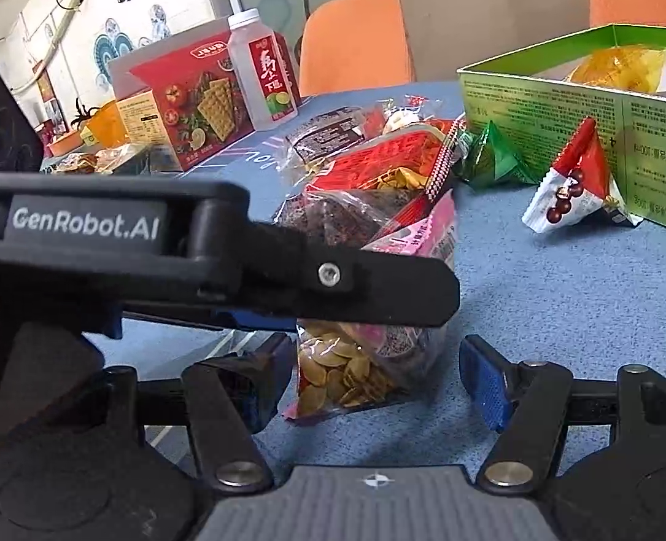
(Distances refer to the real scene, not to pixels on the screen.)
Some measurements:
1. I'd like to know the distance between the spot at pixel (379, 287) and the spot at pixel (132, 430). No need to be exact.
approx. 6 centimeters
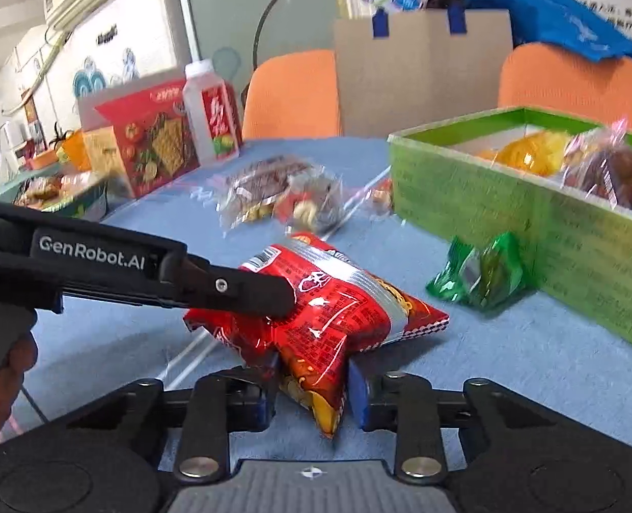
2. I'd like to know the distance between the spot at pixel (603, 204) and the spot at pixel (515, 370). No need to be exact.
approx. 9 centimeters
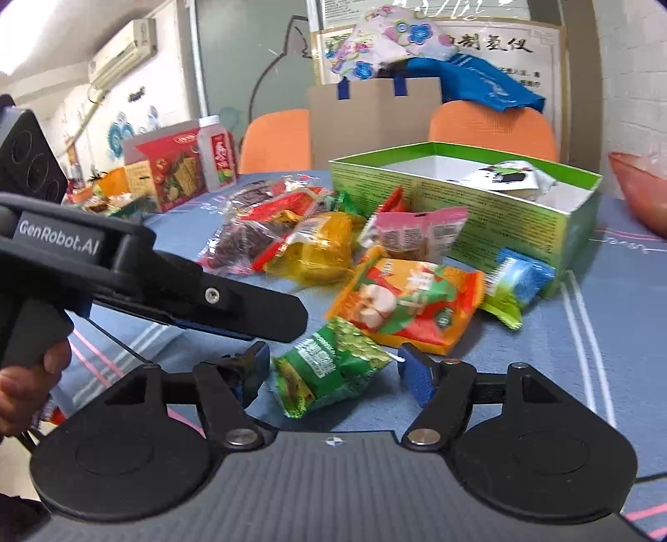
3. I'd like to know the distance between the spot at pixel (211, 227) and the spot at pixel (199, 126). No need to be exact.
approx. 28 centimeters
